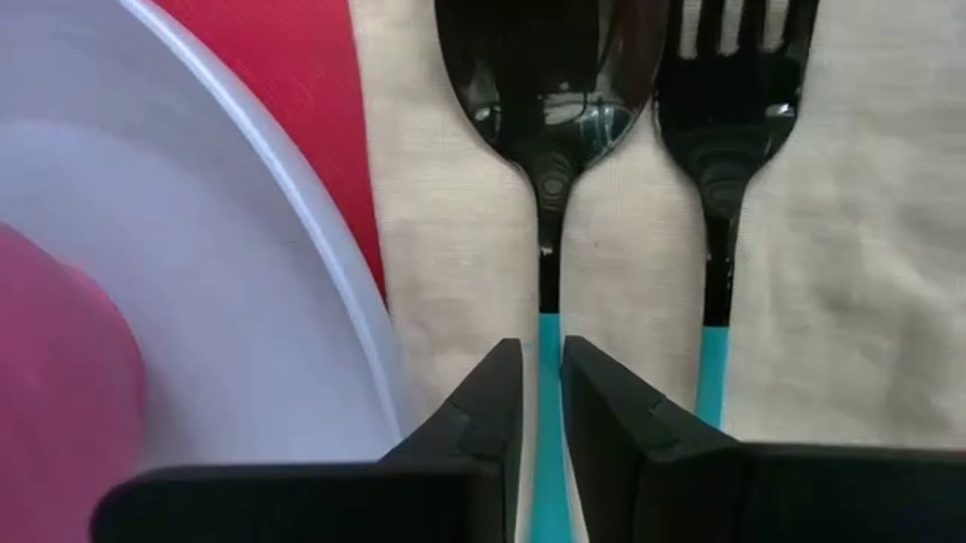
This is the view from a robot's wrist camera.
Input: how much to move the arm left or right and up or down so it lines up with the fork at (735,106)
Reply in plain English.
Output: Aligning the claw with the fork at (735,106) in the end effector's frame takes 3.4 cm to the right and 5.3 cm up.
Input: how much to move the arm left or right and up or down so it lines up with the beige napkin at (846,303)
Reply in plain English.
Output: Aligning the claw with the beige napkin at (846,303) in the end effector's frame takes 5.7 cm to the right and 1.7 cm up.
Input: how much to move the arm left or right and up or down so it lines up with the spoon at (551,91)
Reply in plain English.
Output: Aligning the claw with the spoon at (551,91) in the end effector's frame takes 0.1 cm to the right and 5.5 cm up.
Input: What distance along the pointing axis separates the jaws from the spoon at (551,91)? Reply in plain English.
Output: Only counting the approach direction, the spoon at (551,91) is forward of the fingertip plane by 0.7 cm.
